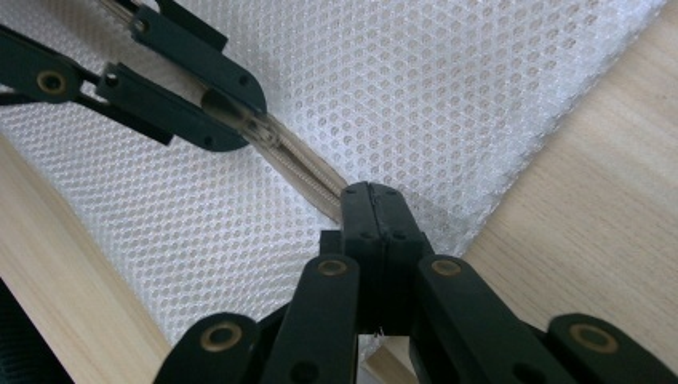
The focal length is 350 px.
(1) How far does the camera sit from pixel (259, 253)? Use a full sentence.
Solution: From the lens, pixel (259, 253) is about 12.0 cm away.
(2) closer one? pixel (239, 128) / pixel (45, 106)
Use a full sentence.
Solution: For pixel (239, 128) versus pixel (45, 106), closer to the camera is pixel (239, 128).
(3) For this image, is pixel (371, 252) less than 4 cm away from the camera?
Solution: no
